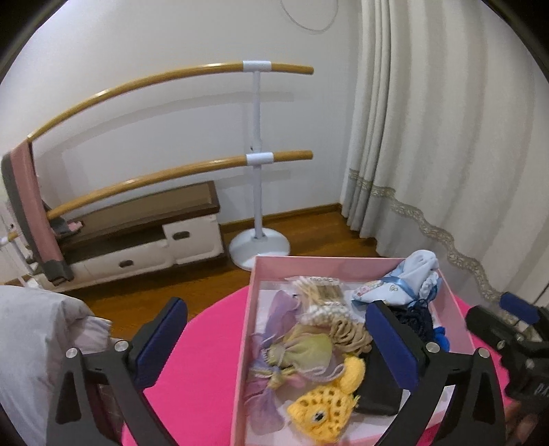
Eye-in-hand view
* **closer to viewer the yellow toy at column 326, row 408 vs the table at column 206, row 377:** The yellow toy.
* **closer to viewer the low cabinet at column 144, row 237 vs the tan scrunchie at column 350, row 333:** The tan scrunchie.
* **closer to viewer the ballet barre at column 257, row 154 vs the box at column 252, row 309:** The box.
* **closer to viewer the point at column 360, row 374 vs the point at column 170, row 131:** The point at column 360, row 374.
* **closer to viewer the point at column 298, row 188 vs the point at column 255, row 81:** The point at column 255, row 81.
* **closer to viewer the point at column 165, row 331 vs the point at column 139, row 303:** The point at column 165, row 331.
